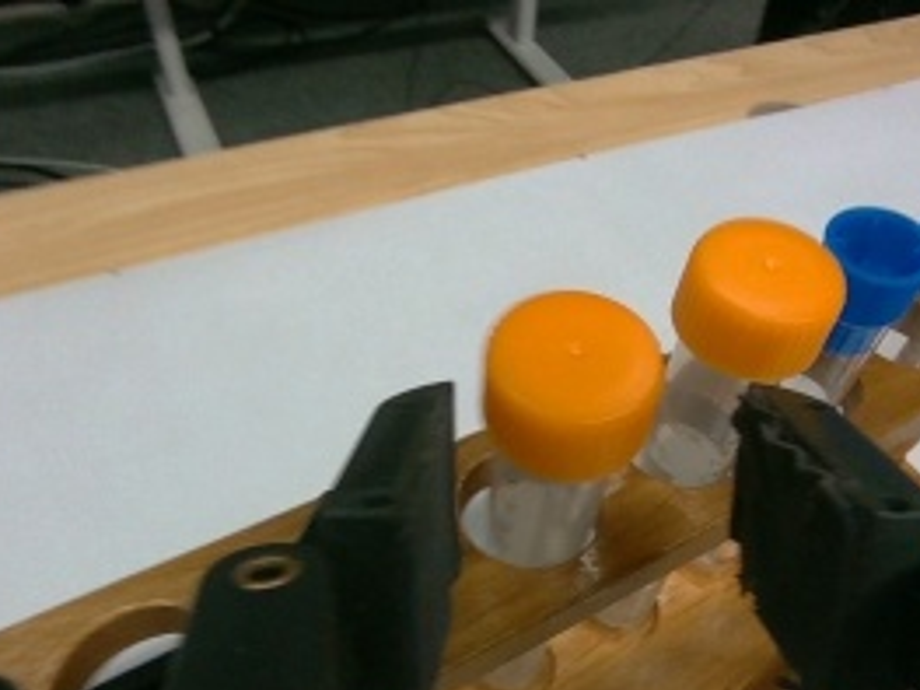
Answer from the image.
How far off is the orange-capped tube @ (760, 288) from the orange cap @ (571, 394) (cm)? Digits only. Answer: 2.5
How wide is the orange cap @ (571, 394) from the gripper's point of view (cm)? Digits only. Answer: 1.9
